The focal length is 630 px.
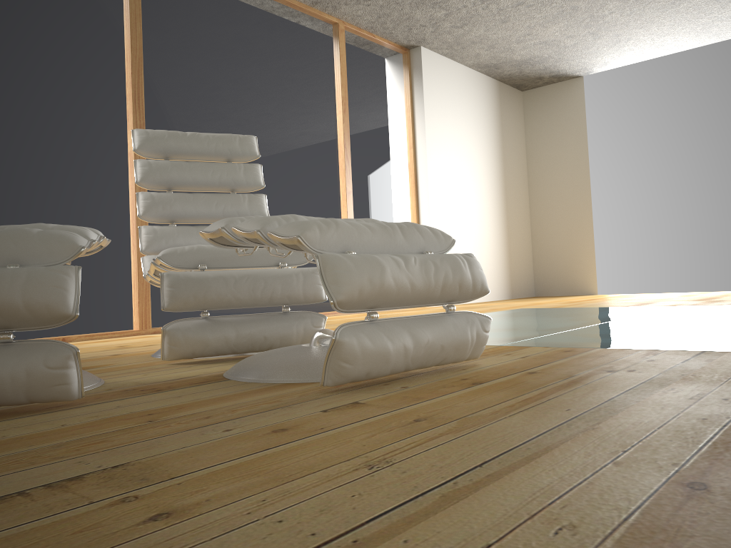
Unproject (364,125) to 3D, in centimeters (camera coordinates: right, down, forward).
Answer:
(-1, -111, 545)

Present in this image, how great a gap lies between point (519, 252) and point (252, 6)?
409 cm

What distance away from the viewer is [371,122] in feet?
18.1

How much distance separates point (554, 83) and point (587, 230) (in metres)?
1.74

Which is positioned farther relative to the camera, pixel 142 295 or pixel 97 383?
pixel 142 295

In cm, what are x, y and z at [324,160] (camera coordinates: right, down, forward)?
(-33, -75, 504)

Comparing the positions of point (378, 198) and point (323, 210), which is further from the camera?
point (378, 198)

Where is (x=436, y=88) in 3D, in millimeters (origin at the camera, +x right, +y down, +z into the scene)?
(685, -1610, 6102)

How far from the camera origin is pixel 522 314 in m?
3.95

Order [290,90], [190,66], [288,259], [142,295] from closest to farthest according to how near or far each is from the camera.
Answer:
[288,259], [142,295], [190,66], [290,90]

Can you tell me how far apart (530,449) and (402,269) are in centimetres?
69

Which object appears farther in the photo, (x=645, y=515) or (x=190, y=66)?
(x=190, y=66)

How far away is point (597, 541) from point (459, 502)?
5.9 inches

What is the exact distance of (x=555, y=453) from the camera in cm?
81

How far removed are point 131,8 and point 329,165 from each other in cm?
186

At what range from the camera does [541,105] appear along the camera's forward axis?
24.3 feet

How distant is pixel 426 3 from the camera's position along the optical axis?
506 centimetres

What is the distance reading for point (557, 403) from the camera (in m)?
1.13

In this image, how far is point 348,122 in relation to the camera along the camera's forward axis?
5.26 m

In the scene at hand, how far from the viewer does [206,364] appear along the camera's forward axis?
6.58ft

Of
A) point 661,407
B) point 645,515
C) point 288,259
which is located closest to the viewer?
point 645,515

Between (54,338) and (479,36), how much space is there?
438cm

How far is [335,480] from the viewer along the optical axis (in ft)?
2.44
